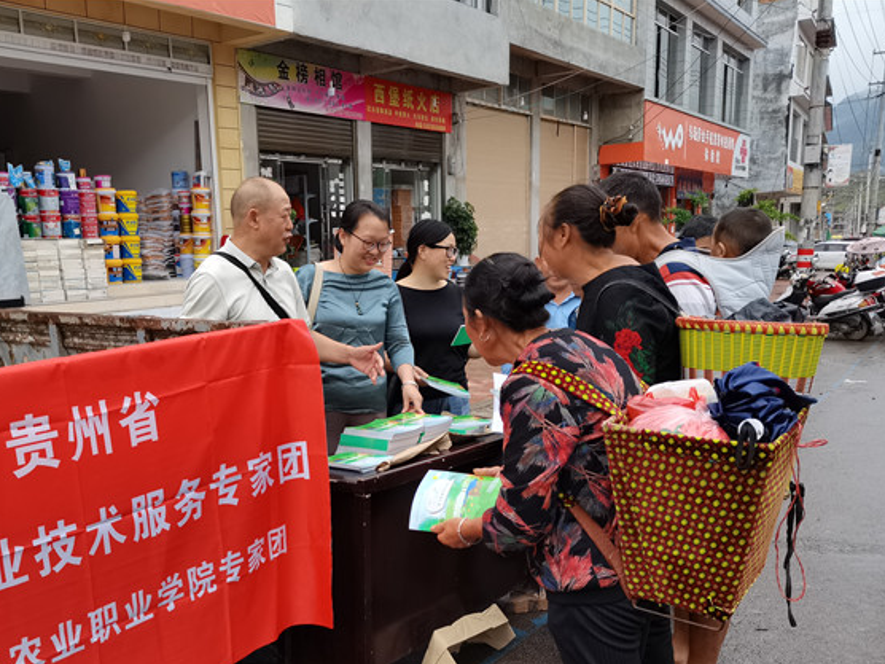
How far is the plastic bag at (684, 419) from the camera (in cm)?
185.6
